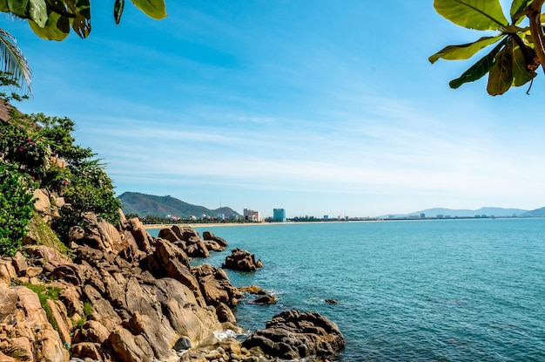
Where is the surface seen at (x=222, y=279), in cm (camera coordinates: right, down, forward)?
(-555, 1092, 3628)

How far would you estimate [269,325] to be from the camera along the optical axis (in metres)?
23.5

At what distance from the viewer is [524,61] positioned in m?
2.25

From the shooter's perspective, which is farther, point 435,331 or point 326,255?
point 326,255

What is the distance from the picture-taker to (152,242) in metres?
44.6

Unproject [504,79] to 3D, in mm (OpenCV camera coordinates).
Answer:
(1700, -740, 2396)

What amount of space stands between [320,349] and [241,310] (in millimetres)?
11720

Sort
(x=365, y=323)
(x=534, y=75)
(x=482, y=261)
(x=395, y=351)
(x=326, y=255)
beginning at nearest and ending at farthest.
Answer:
1. (x=534, y=75)
2. (x=395, y=351)
3. (x=365, y=323)
4. (x=482, y=261)
5. (x=326, y=255)

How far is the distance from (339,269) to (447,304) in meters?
22.9

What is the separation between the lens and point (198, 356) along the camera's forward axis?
1762cm

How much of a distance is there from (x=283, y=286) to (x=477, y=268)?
114ft

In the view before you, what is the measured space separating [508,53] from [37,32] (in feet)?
10.2

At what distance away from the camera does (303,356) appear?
1980cm

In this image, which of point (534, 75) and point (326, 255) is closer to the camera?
point (534, 75)

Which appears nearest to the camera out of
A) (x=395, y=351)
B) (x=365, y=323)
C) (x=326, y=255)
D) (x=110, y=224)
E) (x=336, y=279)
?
(x=395, y=351)

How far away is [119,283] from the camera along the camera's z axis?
21281 mm

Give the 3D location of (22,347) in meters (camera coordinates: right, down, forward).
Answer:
(-8.77, 5.83, 11.46)

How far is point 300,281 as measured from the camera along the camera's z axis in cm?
4400

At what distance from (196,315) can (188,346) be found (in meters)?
3.47

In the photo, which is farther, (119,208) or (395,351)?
(119,208)

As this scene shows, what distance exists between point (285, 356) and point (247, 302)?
14257 mm

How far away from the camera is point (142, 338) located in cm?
1692

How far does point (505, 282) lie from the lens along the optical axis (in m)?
42.6
